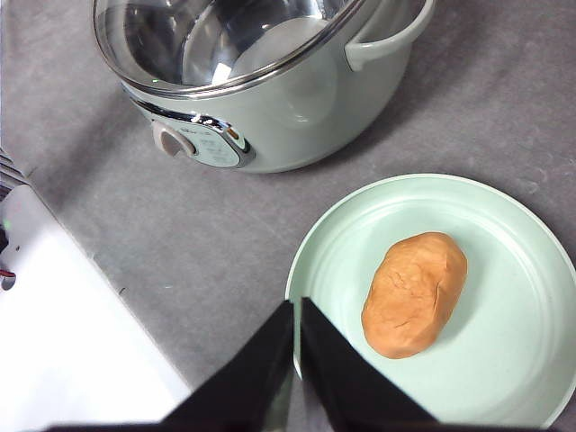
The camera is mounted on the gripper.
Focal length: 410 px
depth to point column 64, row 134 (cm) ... 50.1
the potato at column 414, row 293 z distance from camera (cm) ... 26.1
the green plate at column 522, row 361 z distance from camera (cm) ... 27.2
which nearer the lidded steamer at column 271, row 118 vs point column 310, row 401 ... point column 310, row 401
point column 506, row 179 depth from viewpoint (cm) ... 32.2
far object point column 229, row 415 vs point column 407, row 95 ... point column 407, row 95
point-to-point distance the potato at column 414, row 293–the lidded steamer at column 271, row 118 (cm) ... 15.3
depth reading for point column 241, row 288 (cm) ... 36.0
